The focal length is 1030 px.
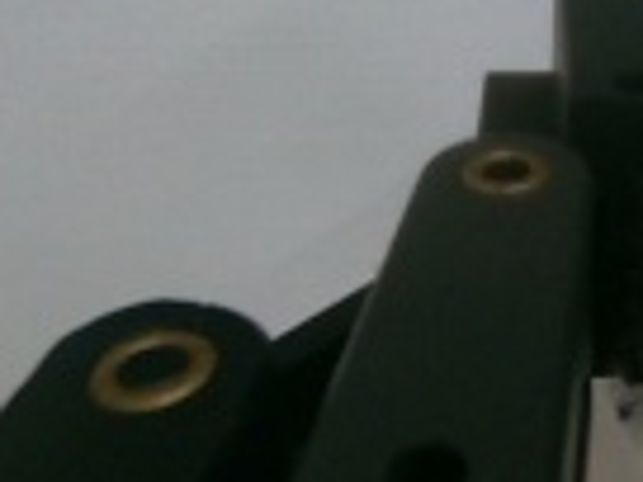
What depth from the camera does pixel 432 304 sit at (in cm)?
6.7

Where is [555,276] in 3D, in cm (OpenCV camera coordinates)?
(1.6, 0.3, 6.8)

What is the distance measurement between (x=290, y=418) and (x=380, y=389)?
1.3 cm

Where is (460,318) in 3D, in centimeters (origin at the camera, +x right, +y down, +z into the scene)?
(0.9, 0.5, 6.6)

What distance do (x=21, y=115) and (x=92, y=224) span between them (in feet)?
0.089

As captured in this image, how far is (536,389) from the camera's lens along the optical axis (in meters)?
0.060

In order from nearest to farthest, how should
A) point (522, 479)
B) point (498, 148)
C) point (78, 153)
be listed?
point (522, 479)
point (498, 148)
point (78, 153)

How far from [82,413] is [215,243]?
5.27 inches

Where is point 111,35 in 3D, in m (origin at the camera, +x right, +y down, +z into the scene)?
(-0.041, -0.042, 0.219)

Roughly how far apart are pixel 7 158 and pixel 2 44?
0.083ft

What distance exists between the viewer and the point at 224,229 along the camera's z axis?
0.662ft

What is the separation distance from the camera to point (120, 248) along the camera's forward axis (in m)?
0.200

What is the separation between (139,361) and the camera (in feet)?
0.235

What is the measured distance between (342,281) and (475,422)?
0.140m

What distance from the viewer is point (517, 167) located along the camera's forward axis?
0.081 metres

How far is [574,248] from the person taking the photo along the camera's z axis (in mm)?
71

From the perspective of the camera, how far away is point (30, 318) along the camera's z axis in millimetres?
194

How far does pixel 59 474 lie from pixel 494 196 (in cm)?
3.4

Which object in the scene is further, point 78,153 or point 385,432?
point 78,153

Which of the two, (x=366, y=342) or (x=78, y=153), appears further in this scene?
(x=78, y=153)

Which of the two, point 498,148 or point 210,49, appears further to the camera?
point 210,49

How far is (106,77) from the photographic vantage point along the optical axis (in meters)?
0.214

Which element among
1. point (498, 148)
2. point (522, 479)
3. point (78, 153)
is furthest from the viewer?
point (78, 153)
